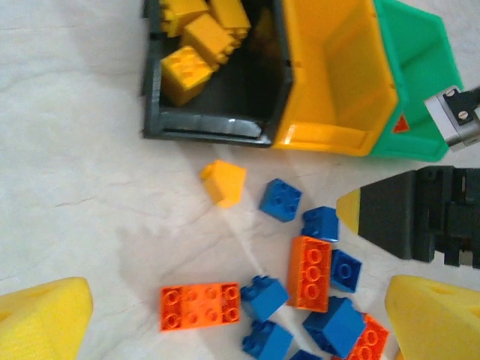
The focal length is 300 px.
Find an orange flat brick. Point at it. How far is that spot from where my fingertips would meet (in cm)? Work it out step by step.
Where the fingertips would meet: pixel (238, 292), depth ≈ 9.3 cm
Orange flat brick: pixel (199, 306), depth ≈ 22.6 cm
Ahead = object depth − fingertip depth = 22.6 − 9.3 = 13.3 cm
Right of the fingertips ≈ -2.8 cm
Down from the fingertips ≈ 6.1 cm
Straight-line distance = √(ahead² + right² + down²) = √(13.3² + (-2.8)² + 6.1²) = 14.9 cm
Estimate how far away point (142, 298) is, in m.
0.231
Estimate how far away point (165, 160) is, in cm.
26.9
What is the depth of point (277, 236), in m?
0.290
